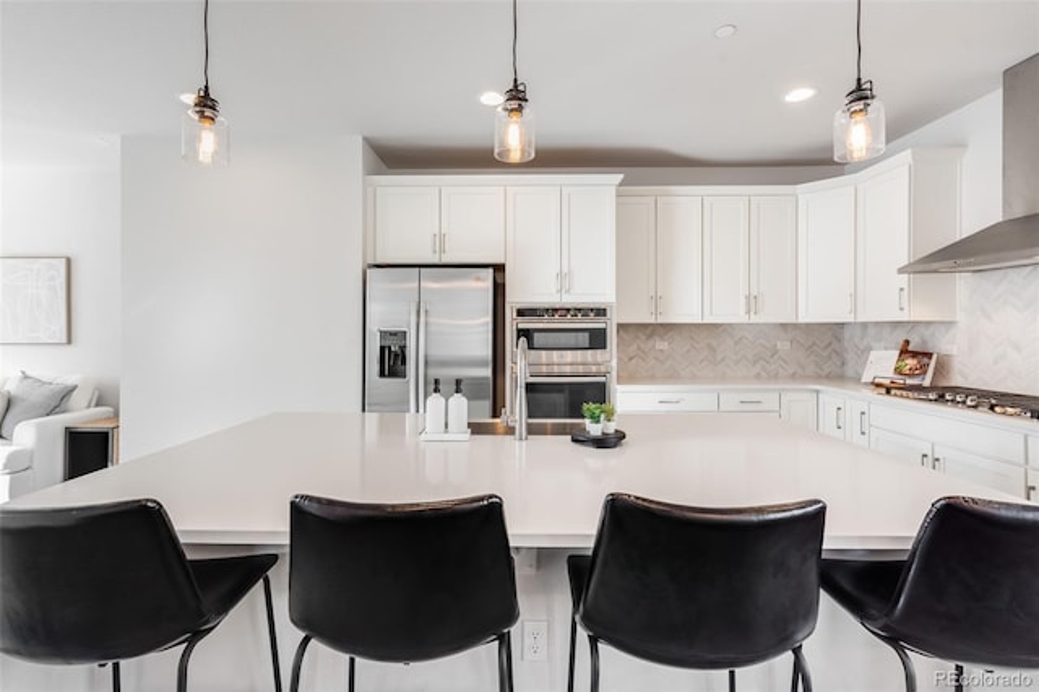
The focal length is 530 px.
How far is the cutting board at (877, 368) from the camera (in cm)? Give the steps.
Opposite edges: (861, 382), (898, 351)
Actual span ≈ 32.5 cm
Apparent span = √((898 - 861)² + (382 - 351)²) = 48 px
Depth = focal length × actual span / apparent span = 530 × 32.5 / 48 = 358.9 cm
